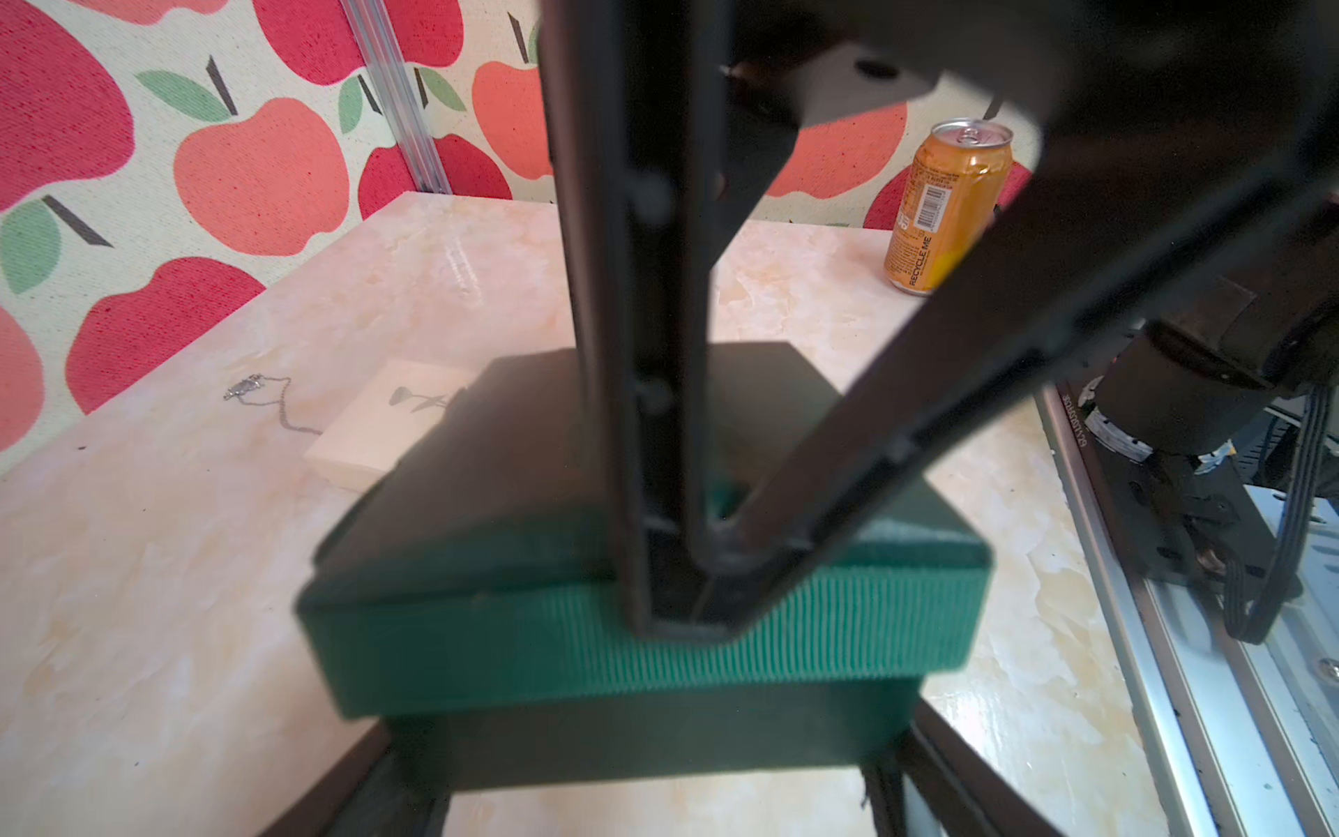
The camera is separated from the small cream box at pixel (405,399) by 12.4 inches.
